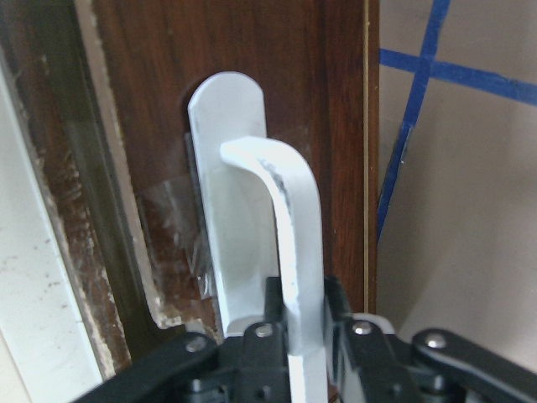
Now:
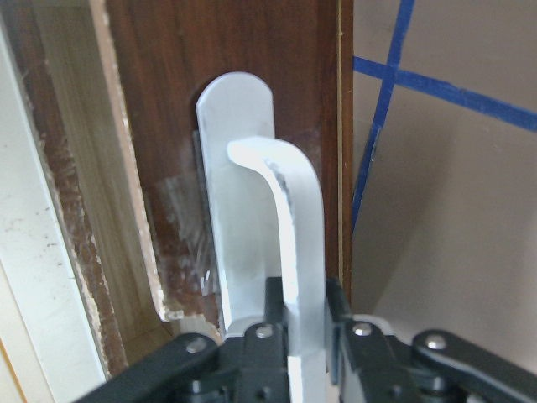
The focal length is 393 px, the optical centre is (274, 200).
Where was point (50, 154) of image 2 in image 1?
[51, 175]
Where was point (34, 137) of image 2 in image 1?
[31, 154]
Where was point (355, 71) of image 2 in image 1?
[381, 65]
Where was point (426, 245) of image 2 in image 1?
[466, 253]
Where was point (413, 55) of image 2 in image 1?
[452, 45]
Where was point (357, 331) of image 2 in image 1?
on the gripper
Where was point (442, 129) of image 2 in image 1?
[488, 126]
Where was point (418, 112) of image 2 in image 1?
[458, 108]
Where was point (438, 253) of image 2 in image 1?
[481, 261]
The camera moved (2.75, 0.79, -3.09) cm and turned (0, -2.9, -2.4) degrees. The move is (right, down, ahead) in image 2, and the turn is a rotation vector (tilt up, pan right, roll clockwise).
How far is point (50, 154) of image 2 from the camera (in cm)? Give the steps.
Match in image 1: (51, 175)
Lens distortion: small
Corrected for the turn = (51, 175) rotated by (0, 2.9, 2.4) degrees = (78, 167)
Shift in x = 78 − 50 = 28 px
Pixels from centre = 78 − 274 = -196 px
Depth = (focal length × move right − pixels from centre × move ahead) ÷ shift = (393 × 2.75 − (-196) × (-3.09)) ÷ 28 = (1080.75 − 605.64) ÷ 28 = 475.11 ÷ 28 = 17.0 cm
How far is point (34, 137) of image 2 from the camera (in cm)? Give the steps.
Match in image 1: (31, 154)
Lens distortion: small
Corrected for the turn = (31, 154) rotated by (0, 2.9, 2.4) degrees = (60, 146)
Shift in x = 60 − 34 = 26 px
Pixels from centre = 60 − 274 = -214 px
Depth = (focal length × move right − pixels from centre × move ahead) ÷ shift = (393 × 2.75 − (-214) × (-3.09)) ÷ 26 = (1080.75 − 661.26) ÷ 26 = 419.49 ÷ 26 = 16.1 cm
